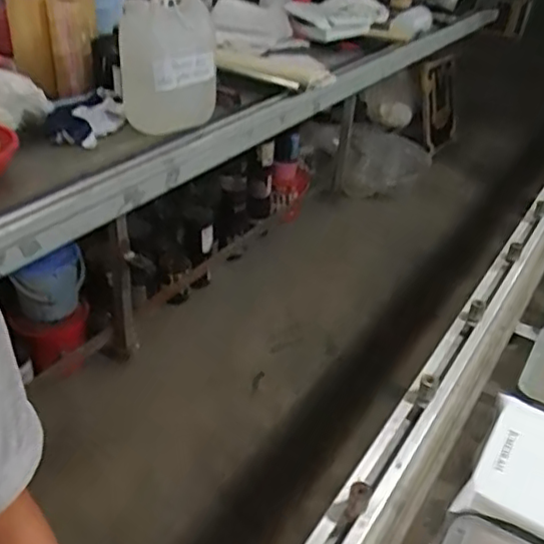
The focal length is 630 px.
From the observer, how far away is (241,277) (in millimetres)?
2412

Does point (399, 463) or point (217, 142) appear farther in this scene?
point (217, 142)

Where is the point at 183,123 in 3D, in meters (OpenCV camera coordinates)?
(-0.200, -0.337, 1.440)

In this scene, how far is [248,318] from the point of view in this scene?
2.380 metres

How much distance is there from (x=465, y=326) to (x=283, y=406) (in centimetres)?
93.7

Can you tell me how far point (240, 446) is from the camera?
1.757 meters

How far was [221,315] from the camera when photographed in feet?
7.482

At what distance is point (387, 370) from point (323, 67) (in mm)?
987

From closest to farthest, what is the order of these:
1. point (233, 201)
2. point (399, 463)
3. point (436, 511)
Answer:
point (399, 463), point (436, 511), point (233, 201)

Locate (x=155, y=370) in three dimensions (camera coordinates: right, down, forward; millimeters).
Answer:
(-358, 303, 1964)

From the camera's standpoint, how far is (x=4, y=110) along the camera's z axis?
131.3 centimetres

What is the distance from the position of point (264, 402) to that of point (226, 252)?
61.0 centimetres

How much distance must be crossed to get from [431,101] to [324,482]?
5.989ft

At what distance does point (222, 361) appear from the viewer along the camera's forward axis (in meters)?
1.987

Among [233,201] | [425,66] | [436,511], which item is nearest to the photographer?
[436,511]

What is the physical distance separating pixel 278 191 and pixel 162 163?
105.1 cm

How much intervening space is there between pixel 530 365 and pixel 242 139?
2.738ft

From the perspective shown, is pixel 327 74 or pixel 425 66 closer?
pixel 327 74

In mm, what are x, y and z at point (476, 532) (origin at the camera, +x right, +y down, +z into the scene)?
(238, 303, 736)

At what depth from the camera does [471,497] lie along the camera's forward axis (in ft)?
2.555

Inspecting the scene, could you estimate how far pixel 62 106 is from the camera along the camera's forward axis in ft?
4.704

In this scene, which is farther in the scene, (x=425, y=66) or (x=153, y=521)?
(x=425, y=66)

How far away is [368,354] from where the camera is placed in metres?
2.168
